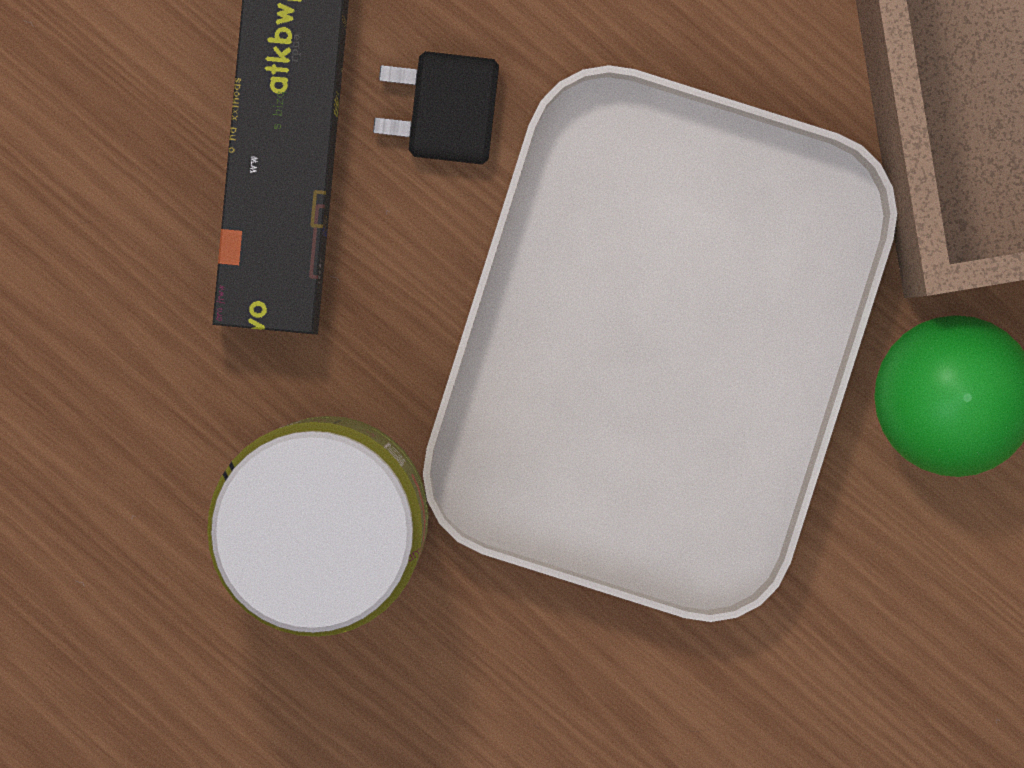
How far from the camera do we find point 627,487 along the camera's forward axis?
1.356m

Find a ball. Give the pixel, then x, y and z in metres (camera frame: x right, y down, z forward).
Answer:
(953, 396), at (0.178, 0.005, 1.292)

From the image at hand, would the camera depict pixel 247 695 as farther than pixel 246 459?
Yes

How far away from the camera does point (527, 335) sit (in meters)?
1.355

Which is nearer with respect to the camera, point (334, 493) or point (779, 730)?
point (334, 493)

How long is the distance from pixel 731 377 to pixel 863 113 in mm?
125

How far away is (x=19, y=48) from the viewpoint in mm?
1356

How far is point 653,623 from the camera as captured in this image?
4.460ft

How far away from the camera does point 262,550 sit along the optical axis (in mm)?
1238

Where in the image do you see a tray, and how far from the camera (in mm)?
(659, 343), 1355 mm

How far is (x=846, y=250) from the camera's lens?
1.354 meters

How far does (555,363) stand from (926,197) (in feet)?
0.580

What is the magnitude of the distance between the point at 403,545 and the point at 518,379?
141mm

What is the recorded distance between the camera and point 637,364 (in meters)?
1.355

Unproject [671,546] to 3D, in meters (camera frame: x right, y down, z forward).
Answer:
(0.067, 0.069, 1.356)

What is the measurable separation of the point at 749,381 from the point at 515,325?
4.00 inches

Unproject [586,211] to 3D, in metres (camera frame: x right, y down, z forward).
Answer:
(0.031, -0.073, 1.354)

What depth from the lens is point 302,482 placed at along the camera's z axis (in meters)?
1.237
